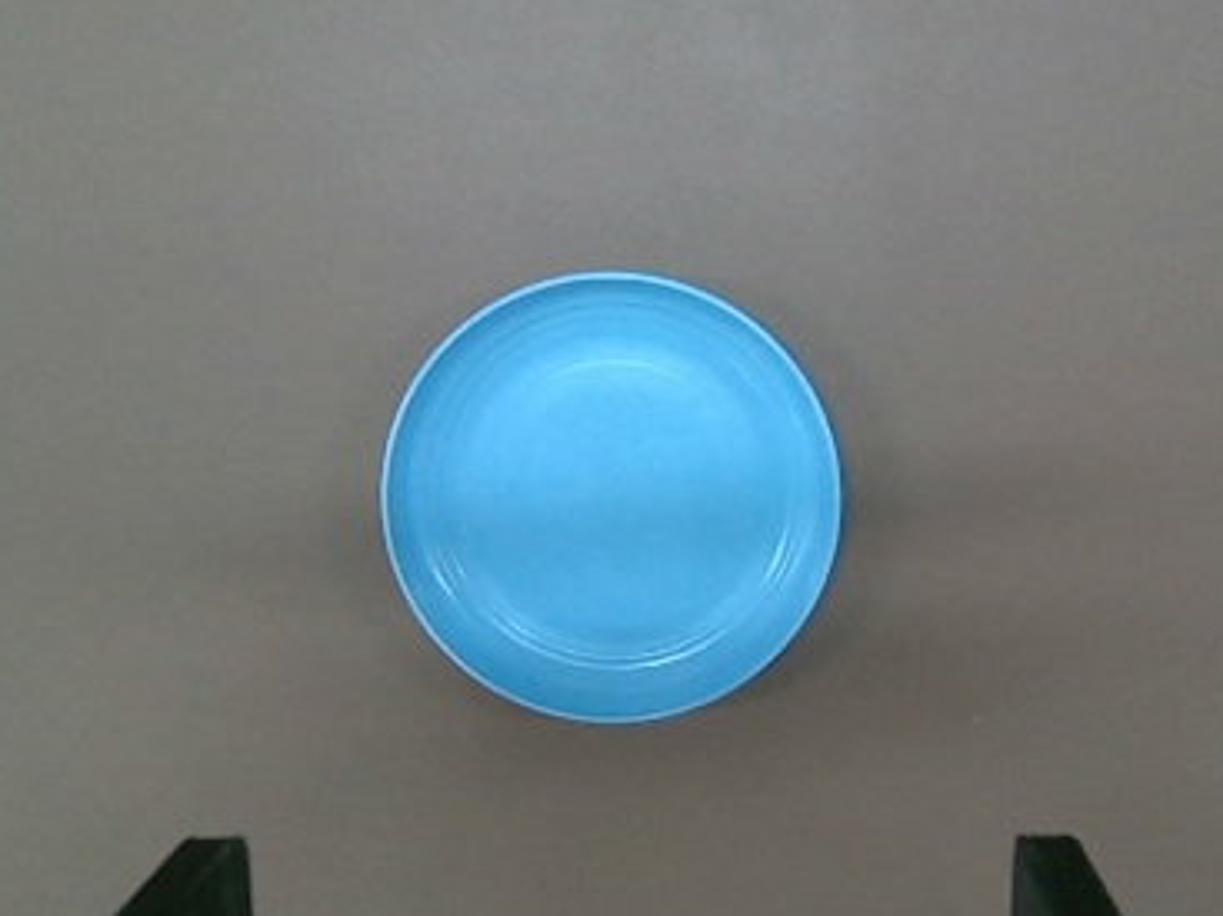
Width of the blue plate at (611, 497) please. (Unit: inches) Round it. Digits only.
8
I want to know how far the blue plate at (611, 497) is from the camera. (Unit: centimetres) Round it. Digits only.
58
